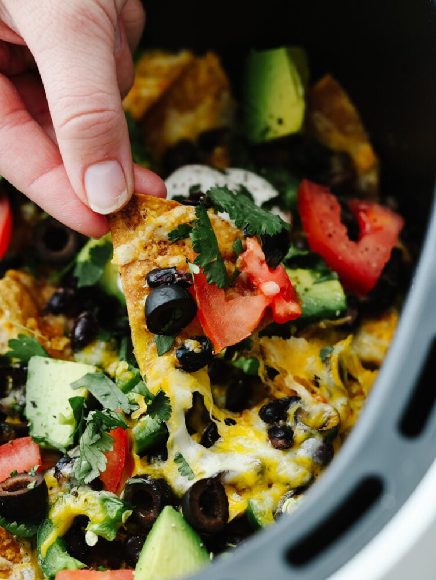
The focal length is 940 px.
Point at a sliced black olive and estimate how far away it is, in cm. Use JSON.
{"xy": [206, 506], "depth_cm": 24.8}
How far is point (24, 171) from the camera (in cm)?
28.1
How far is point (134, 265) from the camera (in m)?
0.264
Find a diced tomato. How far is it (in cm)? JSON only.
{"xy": [337, 240], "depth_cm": 30.8}
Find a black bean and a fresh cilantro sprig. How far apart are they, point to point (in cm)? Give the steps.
Black bean: at (168, 277), depth ≈ 25.5 cm
Fresh cilantro sprig: at (208, 250), depth ≈ 25.7 cm
Offset across the image ≈ 1.3 cm
Depth offset = 25.7 - 25.5 = 0.2 cm
Total distance = √(offset across the image² + depth offset²) = √(1.3² + 0.2²) = 1.3 cm
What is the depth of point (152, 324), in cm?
25.3
